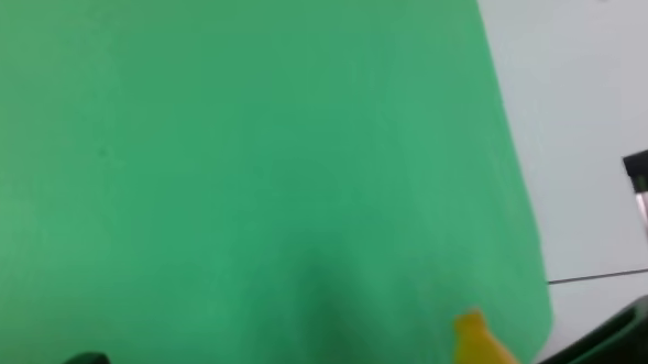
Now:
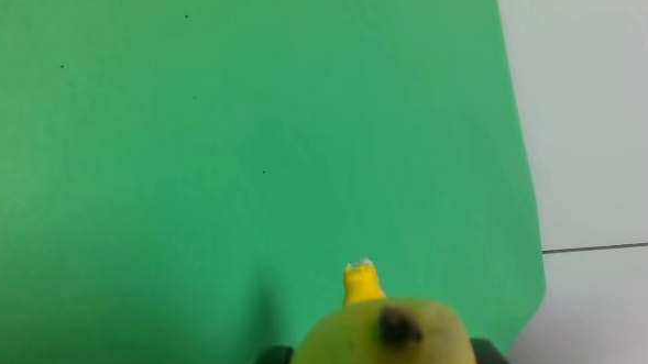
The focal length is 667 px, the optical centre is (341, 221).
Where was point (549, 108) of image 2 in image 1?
[553, 144]
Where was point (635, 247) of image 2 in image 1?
[645, 273]
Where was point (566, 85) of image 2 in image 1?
[567, 122]
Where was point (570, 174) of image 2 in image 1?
[577, 205]
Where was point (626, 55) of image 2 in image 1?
[623, 91]
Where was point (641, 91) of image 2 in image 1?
[641, 125]
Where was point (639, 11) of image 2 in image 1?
[633, 50]
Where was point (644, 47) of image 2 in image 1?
[640, 83]
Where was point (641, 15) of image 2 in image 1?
[636, 54]
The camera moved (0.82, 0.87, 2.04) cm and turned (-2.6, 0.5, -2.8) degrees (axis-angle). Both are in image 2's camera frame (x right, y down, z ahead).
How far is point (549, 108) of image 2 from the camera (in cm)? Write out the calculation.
Same point in image 1: (553, 144)
Lens distortion: small
Corrected for the turn = (553, 144) rotated by (2.6, -0.5, 2.8) degrees = (552, 124)
Parallax in y = 124 - 108 = 16 px
Pixels from centre = 124 - 221 = -97 px
Depth = (focal length * move down - pixels from centre * move ahead) / parallax = (667 * 0.87 - (-97) * 2.04) / 16 = (580.29 - (-197.88)) / 16 = 778.17 / 16 = 48.6 cm
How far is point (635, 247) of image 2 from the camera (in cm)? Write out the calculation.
Same point in image 1: (645, 273)
Lens distortion: small
Corrected for the turn = (645, 273) rotated by (2.6, -0.5, 2.8) degrees = (635, 257)
Parallax in y = 257 - 247 = 10 px
Pixels from centre = 257 - 221 = 36 px
Depth = (focal length * move down - pixels from centre * move ahead) / parallax = (667 * 0.87 - 36 * 2.04) / 10 = (580.29 - 73.44) / 10 = 506.85 / 10 = 50.7 cm
